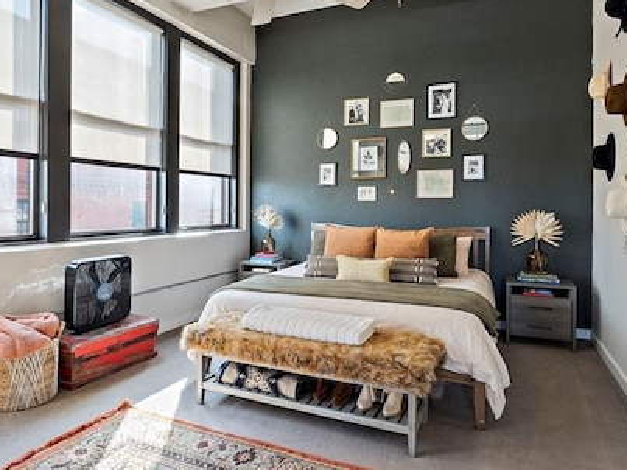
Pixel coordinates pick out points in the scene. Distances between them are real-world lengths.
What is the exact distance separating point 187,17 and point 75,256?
249cm

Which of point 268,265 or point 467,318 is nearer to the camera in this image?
point 467,318

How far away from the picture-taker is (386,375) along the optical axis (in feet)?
7.23

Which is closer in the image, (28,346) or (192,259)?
(28,346)

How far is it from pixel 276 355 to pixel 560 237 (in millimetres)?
3085

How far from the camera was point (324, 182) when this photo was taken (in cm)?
493

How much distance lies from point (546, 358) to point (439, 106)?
2540mm

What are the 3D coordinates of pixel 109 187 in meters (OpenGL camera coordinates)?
(-1.75, 0.42, -3.64)

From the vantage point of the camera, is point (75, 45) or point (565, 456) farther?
point (75, 45)

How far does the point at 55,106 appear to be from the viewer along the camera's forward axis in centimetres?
306

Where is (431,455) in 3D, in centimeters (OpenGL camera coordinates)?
(59, -109, -224)

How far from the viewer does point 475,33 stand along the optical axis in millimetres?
4208

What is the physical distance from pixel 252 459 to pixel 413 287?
5.40 ft

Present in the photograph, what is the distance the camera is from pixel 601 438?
93.6 inches

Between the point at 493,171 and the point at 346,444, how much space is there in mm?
3049

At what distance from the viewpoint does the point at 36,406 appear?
2.62 metres

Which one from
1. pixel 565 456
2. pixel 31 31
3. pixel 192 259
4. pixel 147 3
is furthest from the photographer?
pixel 192 259

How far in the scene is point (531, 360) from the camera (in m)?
3.54

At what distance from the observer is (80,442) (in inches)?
88.3

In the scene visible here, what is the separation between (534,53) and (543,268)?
206cm

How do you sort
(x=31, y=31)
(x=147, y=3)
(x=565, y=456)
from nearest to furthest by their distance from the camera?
(x=565, y=456), (x=31, y=31), (x=147, y=3)

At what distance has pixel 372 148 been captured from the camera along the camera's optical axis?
4.66 m

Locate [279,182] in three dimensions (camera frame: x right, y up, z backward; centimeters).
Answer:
(-42, 65, -517)
